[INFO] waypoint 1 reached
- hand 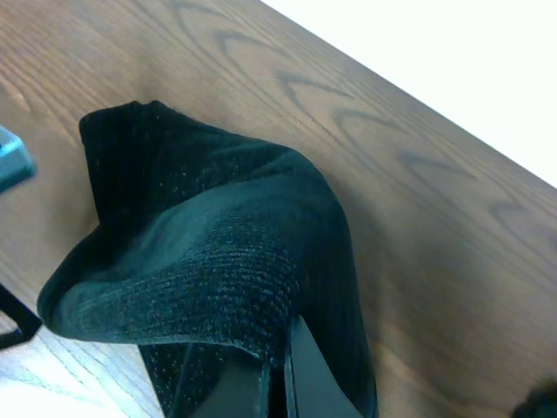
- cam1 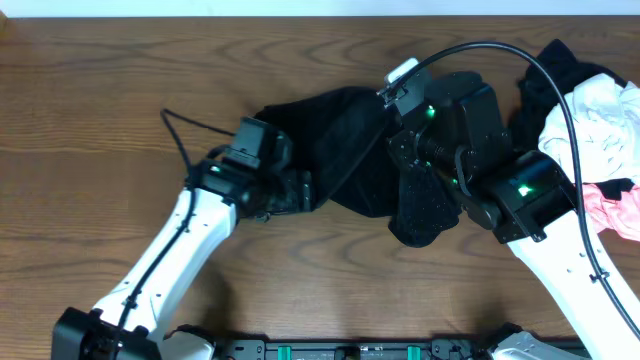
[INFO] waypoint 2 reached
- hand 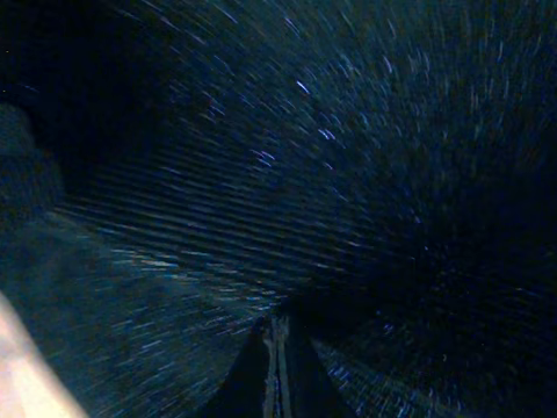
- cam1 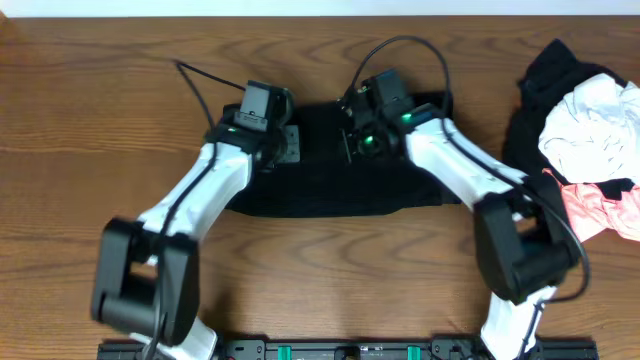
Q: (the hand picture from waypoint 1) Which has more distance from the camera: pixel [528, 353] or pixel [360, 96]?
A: pixel [360, 96]
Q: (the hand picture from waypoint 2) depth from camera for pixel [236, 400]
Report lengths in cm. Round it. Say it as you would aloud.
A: six centimetres
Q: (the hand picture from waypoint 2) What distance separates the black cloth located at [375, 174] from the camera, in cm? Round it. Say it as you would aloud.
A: eleven centimetres
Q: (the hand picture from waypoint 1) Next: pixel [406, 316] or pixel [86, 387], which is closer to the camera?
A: pixel [86, 387]
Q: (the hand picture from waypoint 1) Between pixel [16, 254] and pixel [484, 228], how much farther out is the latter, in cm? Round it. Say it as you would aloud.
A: ten centimetres
